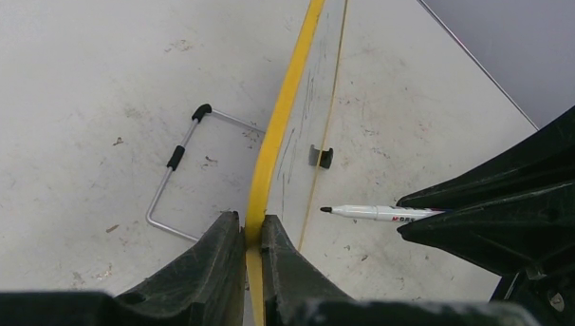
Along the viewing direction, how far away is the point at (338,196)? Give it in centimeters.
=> Roughly 50.2 centimeters.
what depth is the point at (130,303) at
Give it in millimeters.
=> The point at (130,303) sits about 66 millimeters away.
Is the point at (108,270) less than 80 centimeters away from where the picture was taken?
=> Yes.
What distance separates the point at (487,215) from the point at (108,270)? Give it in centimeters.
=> They're about 30.1 centimeters apart.
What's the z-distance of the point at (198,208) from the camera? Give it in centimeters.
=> Approximately 41.5 centimeters.
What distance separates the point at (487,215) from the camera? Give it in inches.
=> The depth is 9.7 inches.
